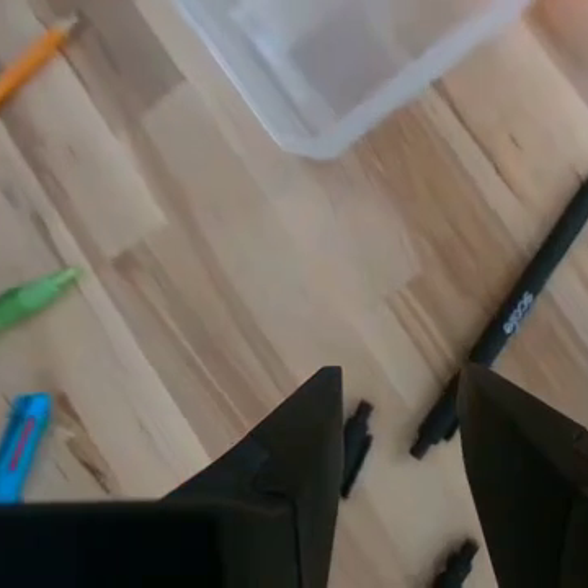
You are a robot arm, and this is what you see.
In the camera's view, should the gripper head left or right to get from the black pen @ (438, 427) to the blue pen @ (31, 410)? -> left
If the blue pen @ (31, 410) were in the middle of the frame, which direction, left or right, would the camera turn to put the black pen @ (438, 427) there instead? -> right
